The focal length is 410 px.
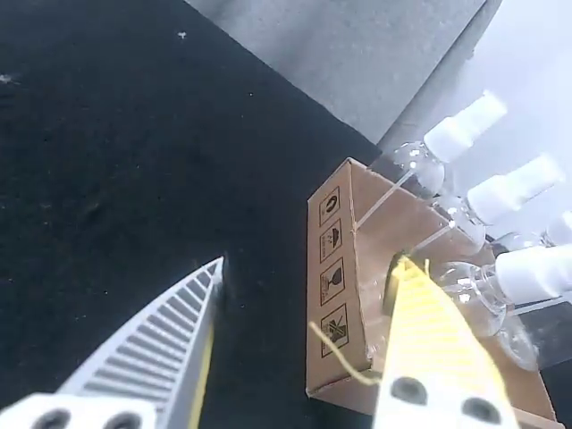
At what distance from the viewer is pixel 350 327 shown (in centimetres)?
20.7

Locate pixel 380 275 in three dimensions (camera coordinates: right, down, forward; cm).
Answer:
(8.1, 5.0, 31.4)

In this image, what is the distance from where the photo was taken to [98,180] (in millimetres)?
238

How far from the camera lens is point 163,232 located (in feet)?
0.79

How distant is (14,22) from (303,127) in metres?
0.25

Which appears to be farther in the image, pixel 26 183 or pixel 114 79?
pixel 114 79

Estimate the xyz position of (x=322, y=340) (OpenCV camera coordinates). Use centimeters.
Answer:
(2.6, 7.3, 22.8)

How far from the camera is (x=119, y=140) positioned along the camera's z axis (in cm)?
26.4

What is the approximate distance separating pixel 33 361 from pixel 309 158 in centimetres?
27.4

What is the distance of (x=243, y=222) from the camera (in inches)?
11.08

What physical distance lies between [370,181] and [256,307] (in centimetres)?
12.1

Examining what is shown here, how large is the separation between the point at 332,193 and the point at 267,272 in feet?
0.25

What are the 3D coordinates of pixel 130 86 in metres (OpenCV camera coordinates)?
(-0.108, -0.092, 0.302)

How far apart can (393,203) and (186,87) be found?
7.61 inches

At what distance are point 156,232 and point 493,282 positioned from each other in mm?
177

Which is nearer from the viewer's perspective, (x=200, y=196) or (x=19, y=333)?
(x=19, y=333)

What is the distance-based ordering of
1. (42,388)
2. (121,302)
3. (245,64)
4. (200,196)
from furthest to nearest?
(245,64), (200,196), (121,302), (42,388)

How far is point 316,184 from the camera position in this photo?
36.0 centimetres

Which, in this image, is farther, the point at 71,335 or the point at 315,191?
the point at 315,191

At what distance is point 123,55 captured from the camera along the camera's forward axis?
31.9 cm

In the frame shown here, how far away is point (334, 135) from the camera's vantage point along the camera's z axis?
43.5cm

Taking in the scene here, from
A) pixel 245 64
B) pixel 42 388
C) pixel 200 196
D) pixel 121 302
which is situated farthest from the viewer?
pixel 245 64

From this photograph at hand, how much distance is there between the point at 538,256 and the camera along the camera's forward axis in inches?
6.63
